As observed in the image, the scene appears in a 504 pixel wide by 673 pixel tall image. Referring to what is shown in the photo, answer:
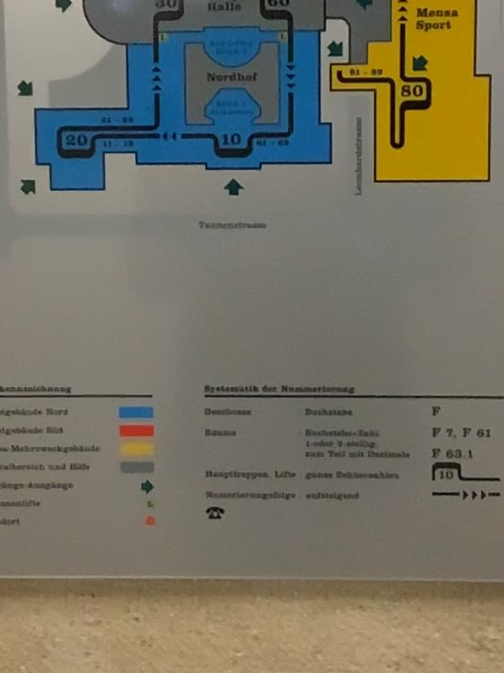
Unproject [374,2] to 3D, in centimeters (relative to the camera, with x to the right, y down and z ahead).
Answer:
(8, -21, 84)

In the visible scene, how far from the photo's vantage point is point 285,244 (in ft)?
2.90

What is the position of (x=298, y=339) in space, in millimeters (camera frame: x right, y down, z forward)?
(31, 1, 899)

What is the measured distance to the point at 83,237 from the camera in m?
0.89

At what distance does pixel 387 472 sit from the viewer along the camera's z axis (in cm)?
92

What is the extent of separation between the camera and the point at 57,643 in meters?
0.97

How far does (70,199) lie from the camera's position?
0.88m

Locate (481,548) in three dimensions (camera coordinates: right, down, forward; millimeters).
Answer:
(154, 140, 924)

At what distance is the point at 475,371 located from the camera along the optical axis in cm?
90

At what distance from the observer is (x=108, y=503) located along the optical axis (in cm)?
93

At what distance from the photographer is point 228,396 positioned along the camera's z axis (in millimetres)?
911

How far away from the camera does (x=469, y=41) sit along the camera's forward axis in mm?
848
